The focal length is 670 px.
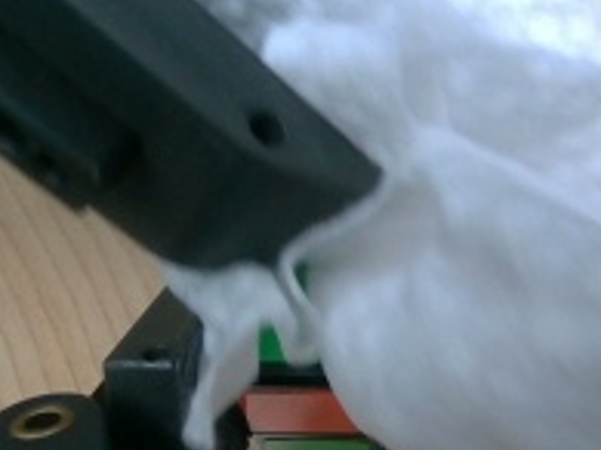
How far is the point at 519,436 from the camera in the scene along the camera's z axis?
0.062 m

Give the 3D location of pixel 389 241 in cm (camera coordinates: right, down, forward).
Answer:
(0.8, 0.1, 5.8)

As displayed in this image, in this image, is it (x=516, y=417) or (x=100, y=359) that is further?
(x=100, y=359)

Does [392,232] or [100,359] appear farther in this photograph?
[100,359]

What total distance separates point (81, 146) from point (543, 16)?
44mm

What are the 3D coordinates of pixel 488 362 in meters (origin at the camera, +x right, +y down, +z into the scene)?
(0.018, 0.013, 0.061)

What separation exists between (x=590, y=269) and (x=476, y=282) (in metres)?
0.011

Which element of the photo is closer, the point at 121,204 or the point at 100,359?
the point at 121,204

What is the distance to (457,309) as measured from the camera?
0.200 feet

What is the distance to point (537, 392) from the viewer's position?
6.0 centimetres

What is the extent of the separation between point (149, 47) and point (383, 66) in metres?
0.020

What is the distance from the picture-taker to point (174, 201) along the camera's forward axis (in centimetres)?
5.9

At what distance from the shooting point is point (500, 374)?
61 mm

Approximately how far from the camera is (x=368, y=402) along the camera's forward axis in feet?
0.211

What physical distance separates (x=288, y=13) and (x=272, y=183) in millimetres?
15

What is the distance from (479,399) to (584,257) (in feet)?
0.055

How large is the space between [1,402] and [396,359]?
0.397ft

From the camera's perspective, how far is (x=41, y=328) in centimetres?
16.4

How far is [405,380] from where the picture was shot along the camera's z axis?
62 mm

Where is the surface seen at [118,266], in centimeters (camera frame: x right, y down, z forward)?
(-4.4, 1.1, 17.2)

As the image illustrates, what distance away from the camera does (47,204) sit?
0.185 m
